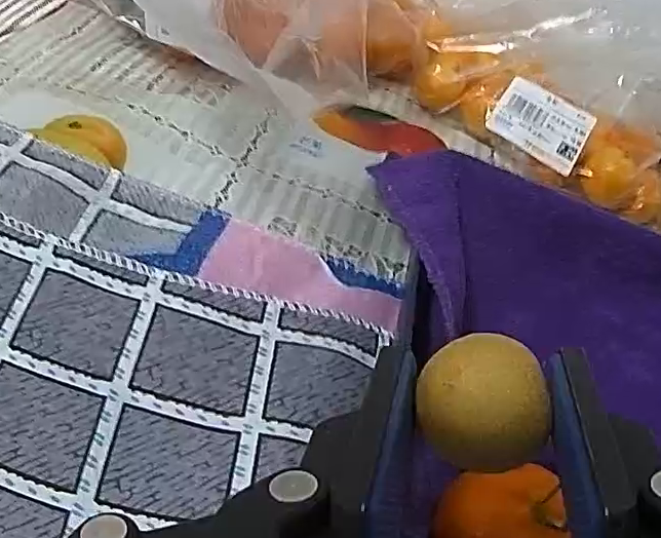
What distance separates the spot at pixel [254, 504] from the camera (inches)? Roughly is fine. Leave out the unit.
3

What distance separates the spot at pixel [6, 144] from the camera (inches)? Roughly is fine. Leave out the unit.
9

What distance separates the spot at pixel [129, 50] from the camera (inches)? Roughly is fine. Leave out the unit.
12

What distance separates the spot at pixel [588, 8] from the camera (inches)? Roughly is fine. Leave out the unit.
13

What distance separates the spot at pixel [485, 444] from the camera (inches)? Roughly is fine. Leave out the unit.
4

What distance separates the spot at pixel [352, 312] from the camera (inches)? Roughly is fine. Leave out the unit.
9

